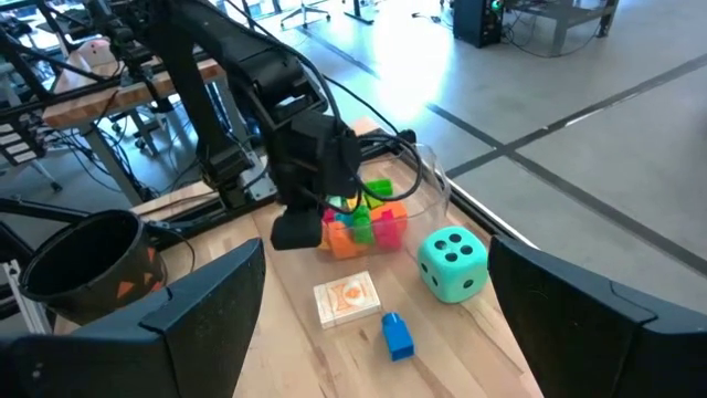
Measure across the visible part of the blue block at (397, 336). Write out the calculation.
Real size ≈ 5.9 cm
Edges: (390, 313), (404, 357)
Size in pixels = sqrt((404 - 390)^2 + (357 - 313)^2) = 46 px
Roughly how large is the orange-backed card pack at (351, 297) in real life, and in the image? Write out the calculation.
Real size ≈ 8.9 cm
Edges: (318, 307), (374, 291)
Size in pixels = sqrt((374 - 318)^2 + (307 - 291)^2) = 58 px
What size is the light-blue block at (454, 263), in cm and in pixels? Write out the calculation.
Real size ≈ 10.9 cm
Edges: (431, 233), (477, 294)
Size in pixels = sqrt((477 - 431)^2 + (294 - 233)^2) = 76 px
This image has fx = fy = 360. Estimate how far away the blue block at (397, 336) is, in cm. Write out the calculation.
Distance = focal length * real size / size in pixels = 360 * 5.9 / 46 = 46.2 cm
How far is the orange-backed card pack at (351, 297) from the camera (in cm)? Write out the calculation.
Distance = focal length * real size / size in pixels = 360 * 8.9 / 58 = 55.2 cm
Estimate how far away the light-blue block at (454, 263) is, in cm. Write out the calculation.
Distance = focal length * real size / size in pixels = 360 * 10.9 / 76 = 51.6 cm
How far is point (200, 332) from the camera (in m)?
0.068
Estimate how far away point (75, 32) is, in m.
2.169
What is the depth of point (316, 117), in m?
0.384
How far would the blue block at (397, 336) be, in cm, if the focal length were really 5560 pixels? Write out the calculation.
Distance = focal length * real size / size in pixels = 5560 * 5.9 / 46 = 713.1 cm
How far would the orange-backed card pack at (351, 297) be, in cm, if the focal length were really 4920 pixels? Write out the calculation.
Distance = focal length * real size / size in pixels = 4920 * 8.9 / 58 = 755.0 cm
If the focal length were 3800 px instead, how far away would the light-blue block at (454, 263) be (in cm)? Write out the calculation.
Distance = focal length * real size / size in pixels = 3800 * 10.9 / 76 = 545.0 cm
